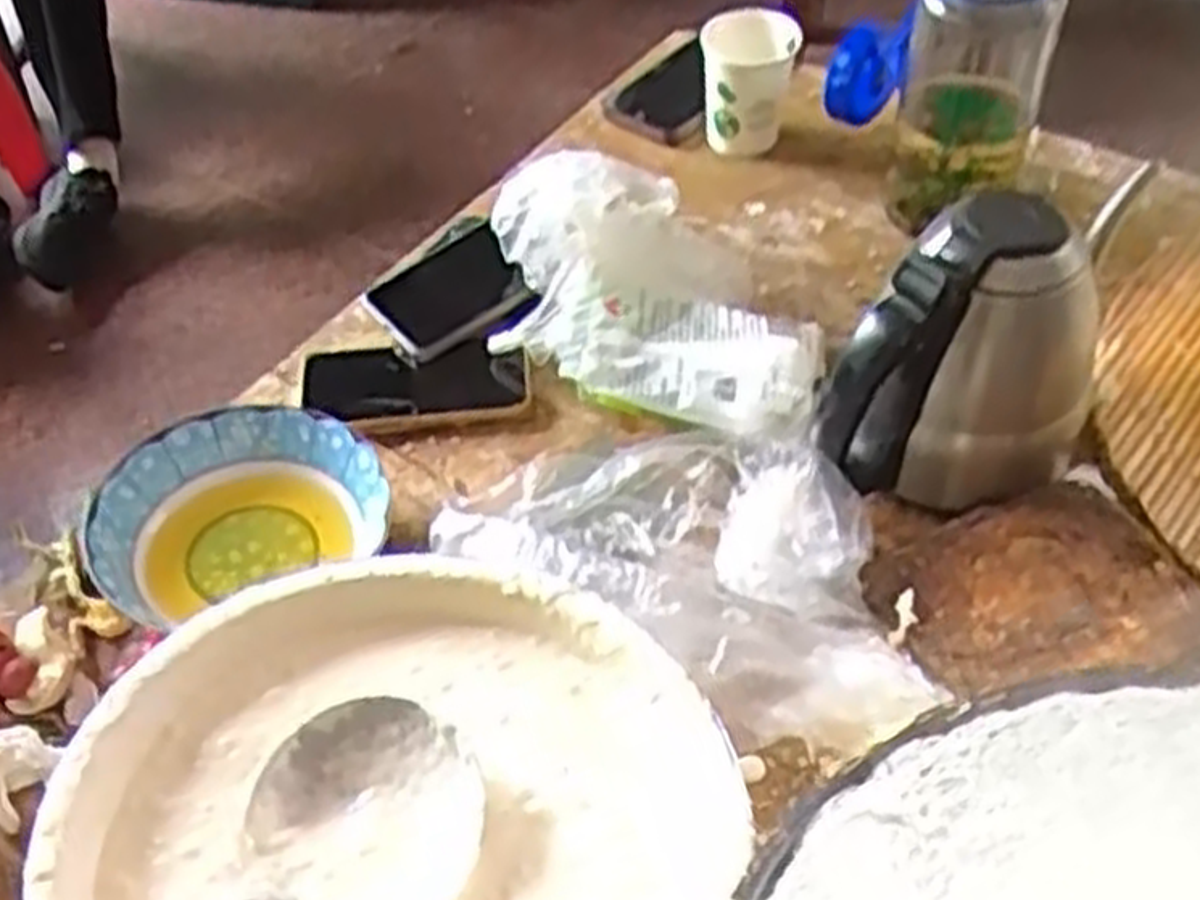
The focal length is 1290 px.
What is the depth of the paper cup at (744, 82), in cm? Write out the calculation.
Opposite edges: (751, 7), (751, 158)
Actual size ≈ 11.3 cm
Apparent size = 158 − 7 = 151 px
Distance = focal length × actual size ÷ apparent size = 1290 × 11.3 ÷ 151 = 96.5 cm
